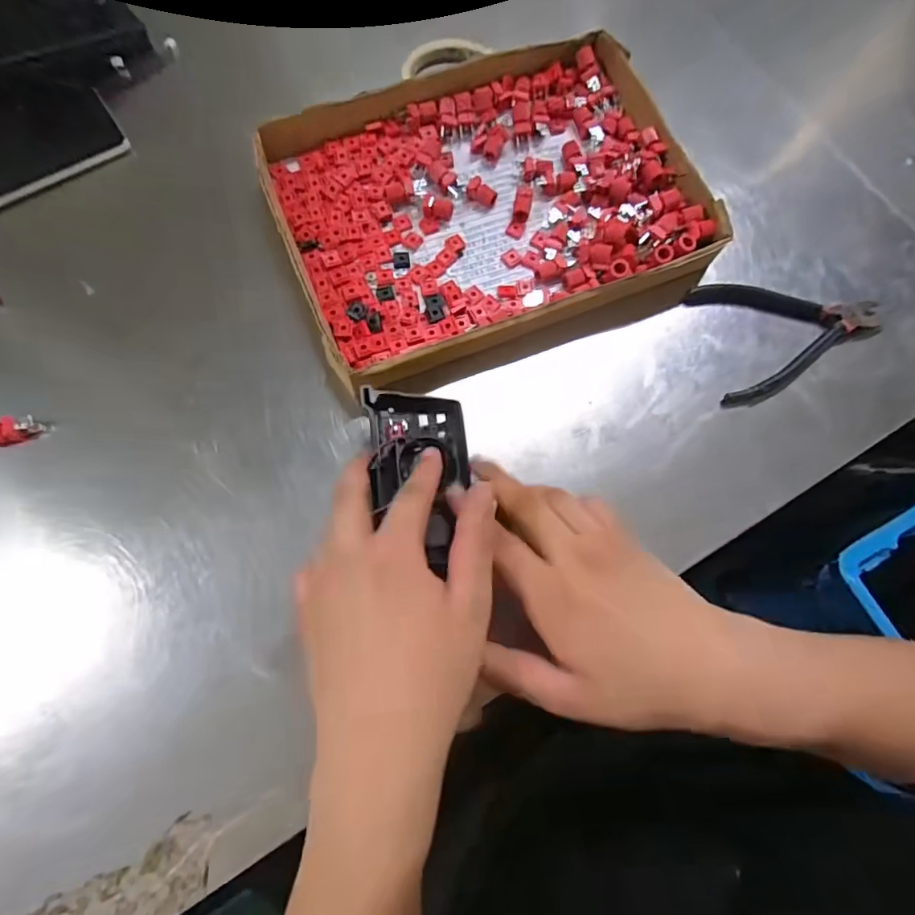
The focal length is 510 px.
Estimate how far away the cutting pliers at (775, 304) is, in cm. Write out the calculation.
Edges: (683, 305), (877, 305)
Actual size across the view ≈ 15.2 cm
Apparent size = 877 - 683 = 194 px
Distance = focal length · actual size / apparent size = 510 · 15.2 / 194 = 40.0 cm
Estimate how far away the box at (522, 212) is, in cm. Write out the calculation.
Edges: (295, 272), (680, 145)
Actual size across the view ≈ 32.3 cm
Apparent size = √((680 - 295)² + (272 - 145)²) = 405 px
Distance = focal length · actual size / apparent size = 510 · 32.3 / 405 = 40.7 cm
